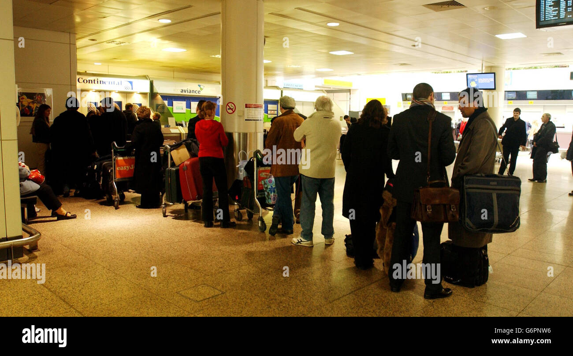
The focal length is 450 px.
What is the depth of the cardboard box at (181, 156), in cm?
682.0
